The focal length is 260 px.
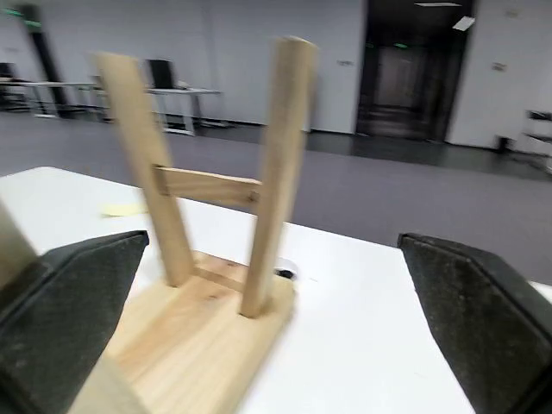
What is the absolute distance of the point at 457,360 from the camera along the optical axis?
0.07 m

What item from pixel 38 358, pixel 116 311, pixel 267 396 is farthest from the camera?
pixel 267 396

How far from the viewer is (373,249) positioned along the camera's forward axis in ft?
1.30

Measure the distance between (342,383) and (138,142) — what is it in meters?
0.27

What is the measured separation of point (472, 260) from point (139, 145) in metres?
0.25

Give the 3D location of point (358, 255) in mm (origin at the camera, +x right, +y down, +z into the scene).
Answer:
(122, 49, 380)

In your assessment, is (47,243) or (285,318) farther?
(47,243)

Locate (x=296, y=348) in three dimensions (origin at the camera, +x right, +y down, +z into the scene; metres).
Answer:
(0.020, 0.117, 0.242)

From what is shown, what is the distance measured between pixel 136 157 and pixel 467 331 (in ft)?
0.83

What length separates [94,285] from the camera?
0.223ft

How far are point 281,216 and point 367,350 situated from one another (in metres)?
0.15

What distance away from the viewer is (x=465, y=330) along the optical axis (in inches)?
2.53

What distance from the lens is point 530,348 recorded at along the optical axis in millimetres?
47

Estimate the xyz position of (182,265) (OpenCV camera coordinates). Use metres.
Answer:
(-0.102, 0.048, 0.290)

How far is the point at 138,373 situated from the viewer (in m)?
0.20

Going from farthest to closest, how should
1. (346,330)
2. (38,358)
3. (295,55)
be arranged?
(346,330) > (295,55) > (38,358)

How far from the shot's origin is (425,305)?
0.267ft

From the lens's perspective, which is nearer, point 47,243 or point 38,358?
point 38,358

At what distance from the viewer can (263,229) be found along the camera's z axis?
218 mm

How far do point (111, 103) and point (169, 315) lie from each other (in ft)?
0.63

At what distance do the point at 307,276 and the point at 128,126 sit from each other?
0.821ft

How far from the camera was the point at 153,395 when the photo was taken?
18.8 cm
